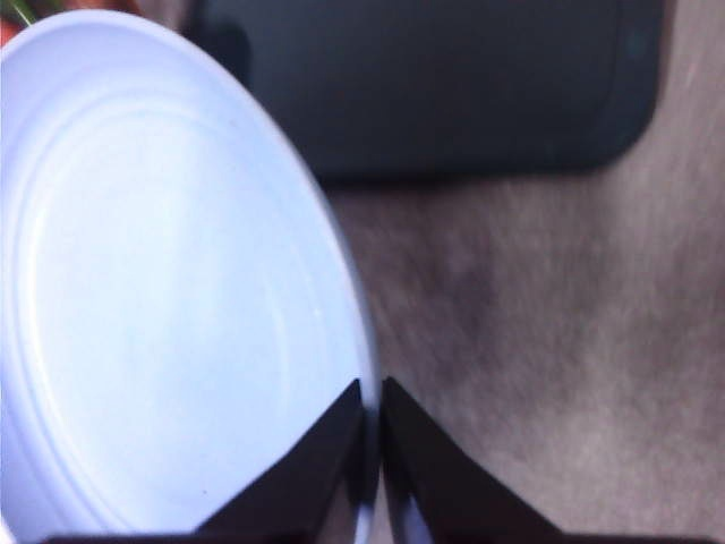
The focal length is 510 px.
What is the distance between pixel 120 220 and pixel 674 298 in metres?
0.180

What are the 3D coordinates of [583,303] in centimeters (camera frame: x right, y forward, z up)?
(7.3, 17.7, -1.1)

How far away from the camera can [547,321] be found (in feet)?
0.599

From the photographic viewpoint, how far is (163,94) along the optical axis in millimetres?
143

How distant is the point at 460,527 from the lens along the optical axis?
6.6 centimetres

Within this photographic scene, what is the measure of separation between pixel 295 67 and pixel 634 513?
0.246 m

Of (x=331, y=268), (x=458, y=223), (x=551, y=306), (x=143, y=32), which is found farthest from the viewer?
(x=458, y=223)

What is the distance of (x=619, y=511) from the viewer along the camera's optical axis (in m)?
0.161

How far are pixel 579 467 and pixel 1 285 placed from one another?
0.221 metres

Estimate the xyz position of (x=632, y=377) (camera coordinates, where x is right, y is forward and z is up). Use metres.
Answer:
(0.083, 0.165, -0.034)

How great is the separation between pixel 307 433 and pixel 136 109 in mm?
112

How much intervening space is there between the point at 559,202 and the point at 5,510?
9.10 inches

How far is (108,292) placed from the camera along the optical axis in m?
0.179

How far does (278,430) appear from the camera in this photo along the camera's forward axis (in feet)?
0.476

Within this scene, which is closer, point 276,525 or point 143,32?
point 276,525

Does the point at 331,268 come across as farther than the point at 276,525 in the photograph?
Yes

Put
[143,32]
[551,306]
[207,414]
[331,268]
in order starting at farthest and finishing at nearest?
[551,306], [207,414], [143,32], [331,268]

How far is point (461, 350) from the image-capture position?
19.9cm

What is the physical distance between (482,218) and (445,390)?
0.069m

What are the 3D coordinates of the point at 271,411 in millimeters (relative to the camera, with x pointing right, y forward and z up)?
(-29, 147, -40)

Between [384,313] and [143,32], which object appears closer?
[143,32]

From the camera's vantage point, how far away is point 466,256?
204 mm

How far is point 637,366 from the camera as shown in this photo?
0.165m
